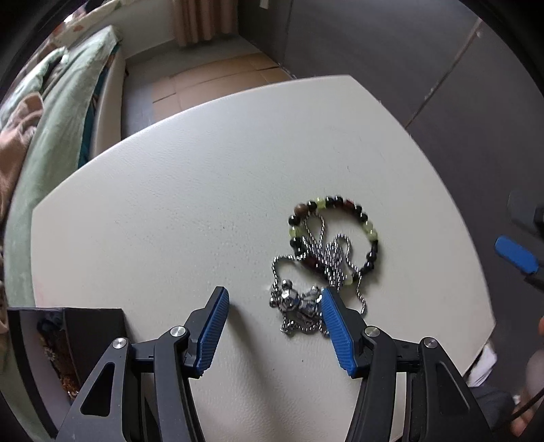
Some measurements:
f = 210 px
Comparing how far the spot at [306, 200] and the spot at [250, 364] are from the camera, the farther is the spot at [306, 200].
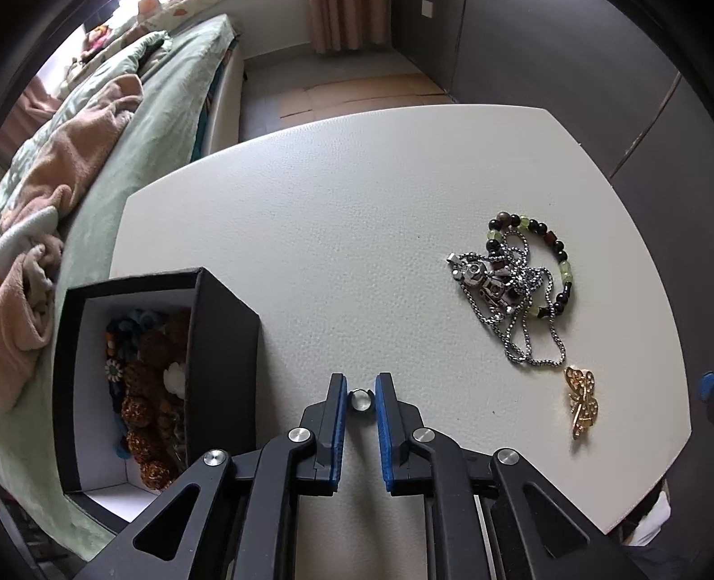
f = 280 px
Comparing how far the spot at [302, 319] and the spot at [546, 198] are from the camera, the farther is the spot at [546, 198].
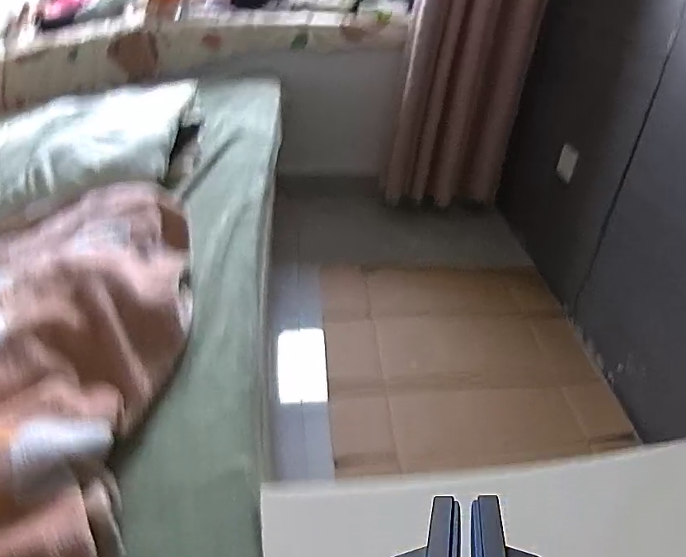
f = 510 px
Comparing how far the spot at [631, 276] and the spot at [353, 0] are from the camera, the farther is the spot at [353, 0].
